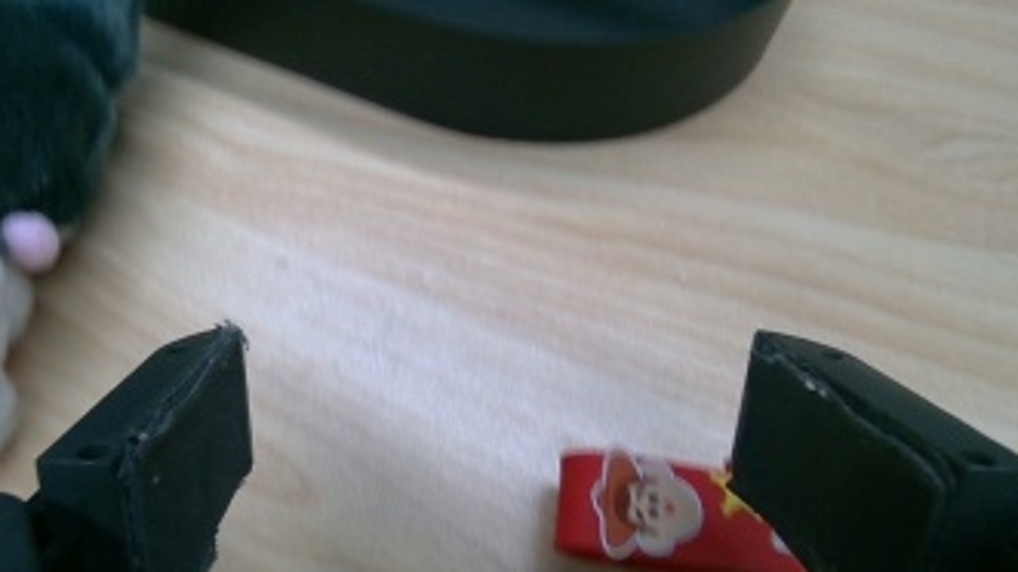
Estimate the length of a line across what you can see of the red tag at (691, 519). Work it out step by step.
True size ≈ 1.6 cm
Edge pixels: (681, 569), (701, 470)
Apparent size = √((701 - 681)² + (569 - 470)²) = 101 px
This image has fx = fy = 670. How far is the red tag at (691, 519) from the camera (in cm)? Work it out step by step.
Depth = focal length × true size / apparent size = 670 × 1.6 / 101 = 10.6 cm
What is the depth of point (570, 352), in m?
0.138
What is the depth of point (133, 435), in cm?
6.5
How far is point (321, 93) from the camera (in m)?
0.174
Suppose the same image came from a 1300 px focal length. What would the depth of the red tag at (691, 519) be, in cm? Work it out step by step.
Depth = focal length × true size / apparent size = 1300 × 1.6 / 101 = 20.6 cm
